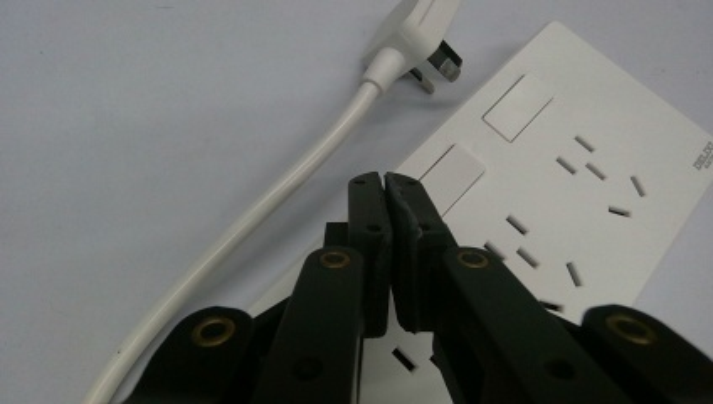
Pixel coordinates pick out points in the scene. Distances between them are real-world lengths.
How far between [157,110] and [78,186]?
0.135 feet

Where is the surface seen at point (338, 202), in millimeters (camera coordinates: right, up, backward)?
(-7, 0, -144)

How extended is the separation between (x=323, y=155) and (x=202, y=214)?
0.172ft

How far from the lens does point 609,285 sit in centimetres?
11.6

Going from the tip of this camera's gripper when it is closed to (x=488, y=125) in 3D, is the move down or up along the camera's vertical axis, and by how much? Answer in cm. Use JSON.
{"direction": "up", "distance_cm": 2.9}

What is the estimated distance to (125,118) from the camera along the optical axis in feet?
0.480

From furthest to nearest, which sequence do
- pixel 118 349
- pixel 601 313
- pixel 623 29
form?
1. pixel 623 29
2. pixel 118 349
3. pixel 601 313

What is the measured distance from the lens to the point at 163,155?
0.469ft

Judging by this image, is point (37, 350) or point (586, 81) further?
point (586, 81)

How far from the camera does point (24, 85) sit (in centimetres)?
14.7

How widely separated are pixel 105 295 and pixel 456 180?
0.126m

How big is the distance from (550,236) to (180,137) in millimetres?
142

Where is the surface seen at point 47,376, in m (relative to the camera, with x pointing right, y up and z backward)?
(-0.098, -0.055, -0.116)

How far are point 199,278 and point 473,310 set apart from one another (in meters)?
0.087

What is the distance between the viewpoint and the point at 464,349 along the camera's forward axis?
0.226 ft

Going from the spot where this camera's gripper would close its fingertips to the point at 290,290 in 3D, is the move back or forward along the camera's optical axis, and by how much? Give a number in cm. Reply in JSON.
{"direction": "back", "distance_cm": 1.8}

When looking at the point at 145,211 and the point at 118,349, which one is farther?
the point at 145,211

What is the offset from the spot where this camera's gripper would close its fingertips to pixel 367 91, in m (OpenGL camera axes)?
(-0.006, 0.042, -0.021)

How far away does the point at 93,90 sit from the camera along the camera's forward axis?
0.489ft

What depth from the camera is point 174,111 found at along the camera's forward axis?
0.490 ft

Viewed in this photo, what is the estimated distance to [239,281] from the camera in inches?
5.17

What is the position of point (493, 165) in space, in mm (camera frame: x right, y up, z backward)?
(47, 13, -126)

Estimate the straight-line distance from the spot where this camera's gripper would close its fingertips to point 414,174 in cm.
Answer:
1.8

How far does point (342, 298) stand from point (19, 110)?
0.162 meters

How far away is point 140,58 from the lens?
0.156m

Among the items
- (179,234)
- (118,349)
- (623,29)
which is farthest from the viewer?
(623,29)

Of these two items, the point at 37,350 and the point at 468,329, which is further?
the point at 37,350
